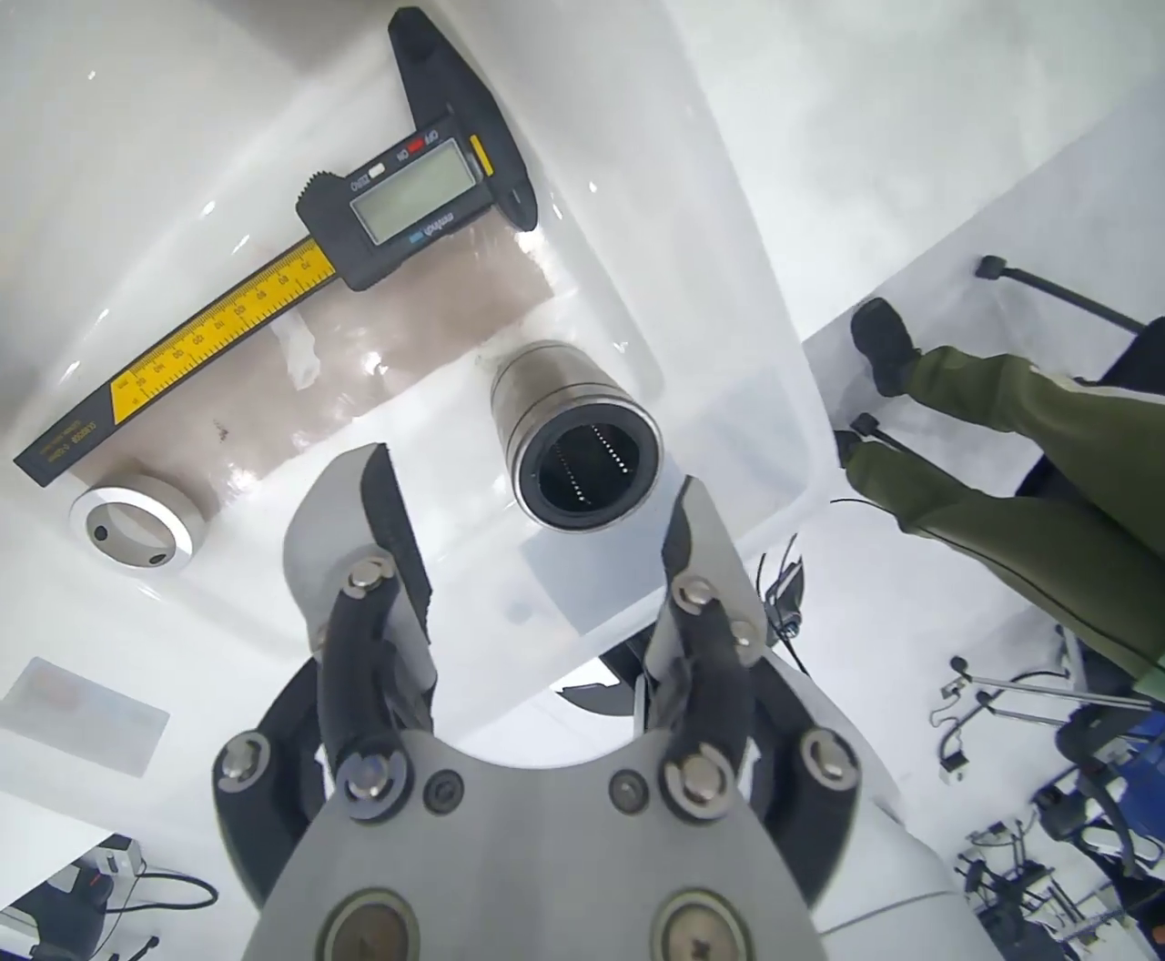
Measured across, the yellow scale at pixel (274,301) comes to 0.015 m.
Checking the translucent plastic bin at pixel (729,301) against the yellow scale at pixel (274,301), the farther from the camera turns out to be the translucent plastic bin.
